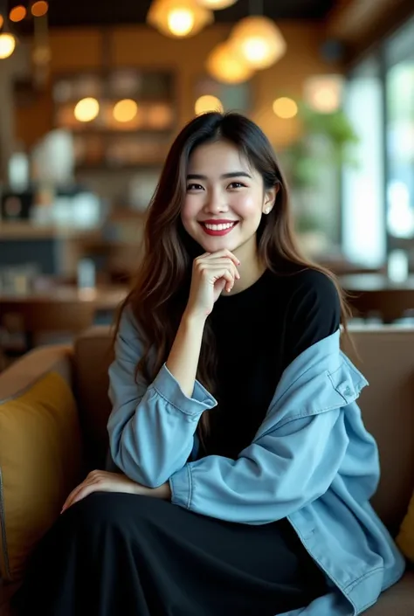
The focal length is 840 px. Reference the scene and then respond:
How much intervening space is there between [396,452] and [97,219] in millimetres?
6574

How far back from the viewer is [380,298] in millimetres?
3434

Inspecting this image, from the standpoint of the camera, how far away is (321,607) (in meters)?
1.55

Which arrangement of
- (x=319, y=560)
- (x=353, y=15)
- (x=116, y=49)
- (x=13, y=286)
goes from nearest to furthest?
(x=319, y=560) < (x=13, y=286) < (x=353, y=15) < (x=116, y=49)

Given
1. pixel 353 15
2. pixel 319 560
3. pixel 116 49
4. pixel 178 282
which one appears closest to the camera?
pixel 319 560

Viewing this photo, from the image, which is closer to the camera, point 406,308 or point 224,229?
point 224,229

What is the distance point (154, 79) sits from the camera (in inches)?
400

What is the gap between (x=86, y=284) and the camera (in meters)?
4.80

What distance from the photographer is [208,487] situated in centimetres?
156

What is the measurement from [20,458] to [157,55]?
8.95m

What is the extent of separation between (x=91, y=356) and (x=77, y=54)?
8.57 metres

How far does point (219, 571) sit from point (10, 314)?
2.26 meters

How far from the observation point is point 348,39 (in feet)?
31.1

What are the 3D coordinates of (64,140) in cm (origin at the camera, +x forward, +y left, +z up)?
(855, 146, 172)

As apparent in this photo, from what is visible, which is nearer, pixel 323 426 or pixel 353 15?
pixel 323 426

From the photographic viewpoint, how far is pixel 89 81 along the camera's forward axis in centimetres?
1006

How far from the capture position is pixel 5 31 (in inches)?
109

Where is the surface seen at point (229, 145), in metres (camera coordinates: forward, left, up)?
(1.76, -0.05, 0.34)

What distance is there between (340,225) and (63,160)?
3591mm

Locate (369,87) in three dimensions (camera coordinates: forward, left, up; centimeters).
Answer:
(970, -188, 256)

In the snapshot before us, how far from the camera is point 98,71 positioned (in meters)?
10.0

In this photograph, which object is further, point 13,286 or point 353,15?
point 353,15

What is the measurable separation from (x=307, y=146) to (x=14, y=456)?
822 centimetres
